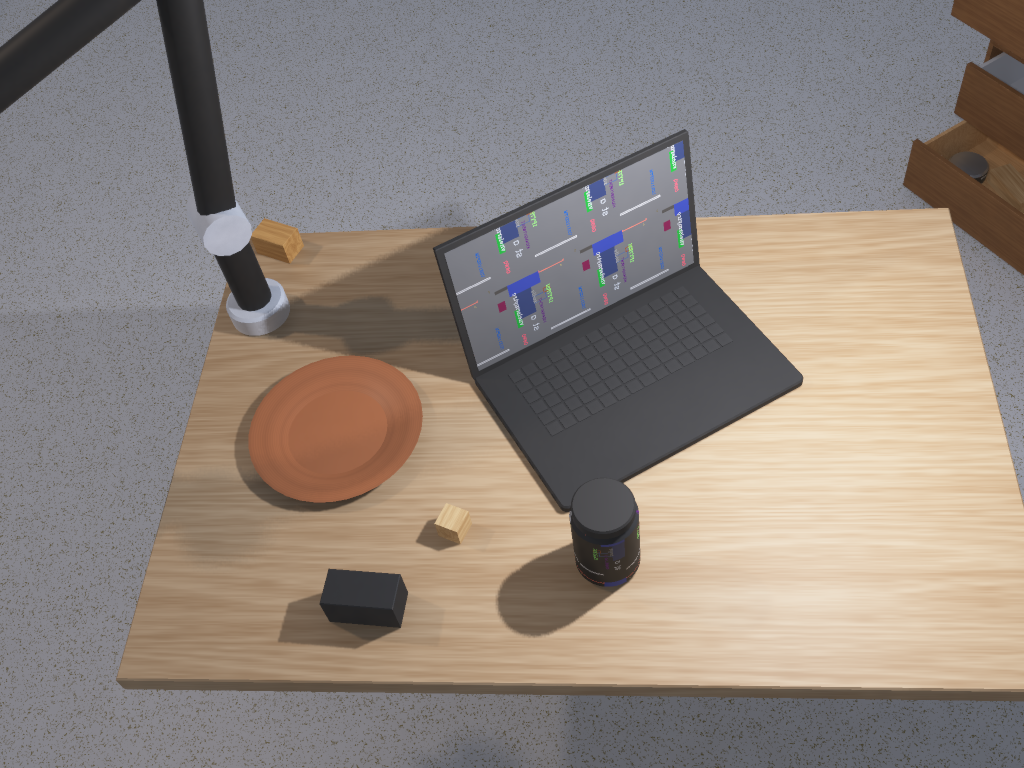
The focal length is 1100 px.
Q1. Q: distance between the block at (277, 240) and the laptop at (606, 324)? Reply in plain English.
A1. Close to 48 cm.

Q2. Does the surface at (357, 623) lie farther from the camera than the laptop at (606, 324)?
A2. Nope.

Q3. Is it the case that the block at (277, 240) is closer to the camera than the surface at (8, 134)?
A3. Yep.

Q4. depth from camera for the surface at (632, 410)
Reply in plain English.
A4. Close to 133 cm.

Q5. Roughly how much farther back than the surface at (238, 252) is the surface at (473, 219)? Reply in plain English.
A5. I'd say 115 cm.

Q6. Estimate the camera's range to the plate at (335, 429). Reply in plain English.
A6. Roughly 137 cm from the viewpoint.

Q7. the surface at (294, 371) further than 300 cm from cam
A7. Nope.

